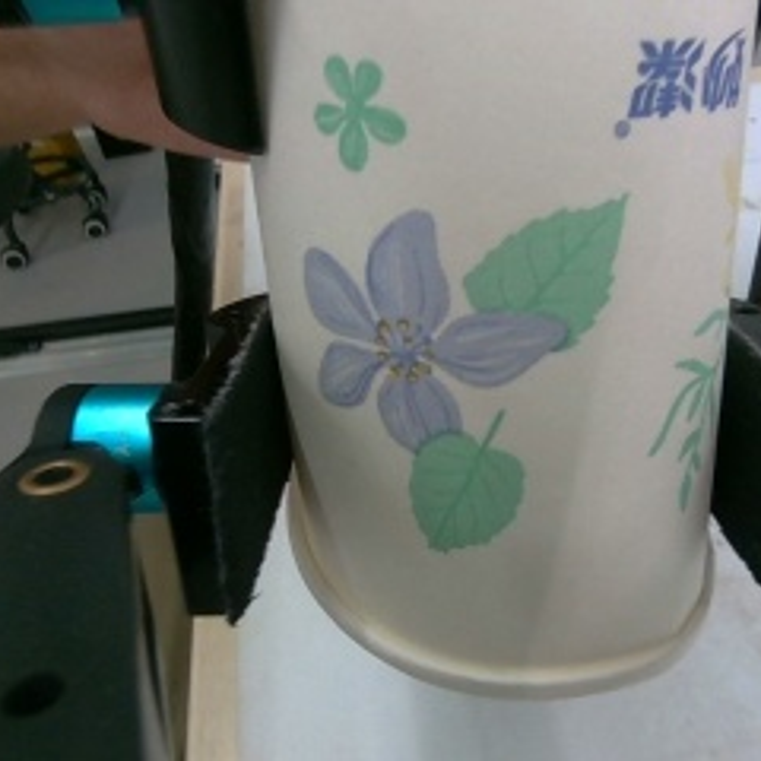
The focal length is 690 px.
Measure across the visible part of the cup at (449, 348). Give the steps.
Real size ≈ 5.5 cm
Edges: (280, 348), (721, 348)
Size in pixels = 721 − 280 = 441 px
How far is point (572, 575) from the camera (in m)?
0.085
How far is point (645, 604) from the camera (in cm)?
9.0
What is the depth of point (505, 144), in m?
0.066
